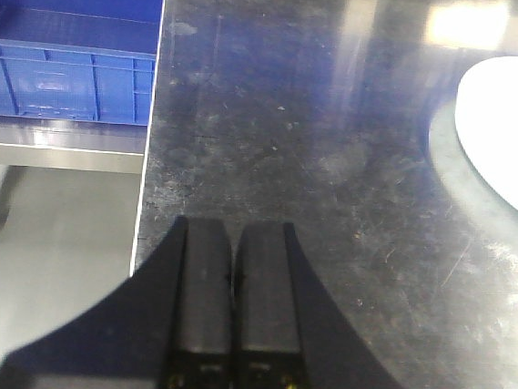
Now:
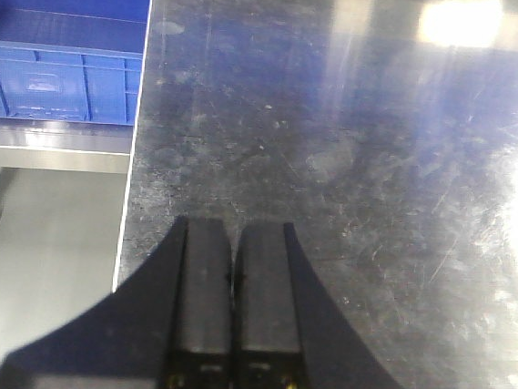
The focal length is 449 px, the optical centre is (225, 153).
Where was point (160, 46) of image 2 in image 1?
[173, 47]
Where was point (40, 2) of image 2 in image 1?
[49, 1]
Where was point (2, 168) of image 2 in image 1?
[10, 167]
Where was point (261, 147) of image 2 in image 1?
[274, 148]
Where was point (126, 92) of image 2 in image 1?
[135, 92]
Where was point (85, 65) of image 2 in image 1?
[94, 64]
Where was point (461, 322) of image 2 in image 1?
[474, 325]
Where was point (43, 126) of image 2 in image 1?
[51, 125]
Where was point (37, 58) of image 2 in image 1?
[47, 58]
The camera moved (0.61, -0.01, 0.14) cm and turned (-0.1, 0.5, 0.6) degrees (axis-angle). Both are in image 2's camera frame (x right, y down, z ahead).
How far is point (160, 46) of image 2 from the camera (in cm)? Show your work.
In image 1: (173, 47)
Lens distortion: small
Corrected for the turn = (173, 47) rotated by (0.1, -0.5, -0.6) degrees = (168, 47)
Shift in x = 168 − 160 = 8 px, too small to triangulate
Estimated depth ≈ 35.8 cm
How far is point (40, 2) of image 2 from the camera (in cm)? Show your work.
In image 1: (49, 1)
Lens distortion: small
Corrected for the turn = (49, 1) rotated by (0.1, -0.5, -0.6) degrees = (43, 1)
Shift in x = 43 − 40 = 3 px, too small to triangulate
Estimated depth ≈ 96.2 cm
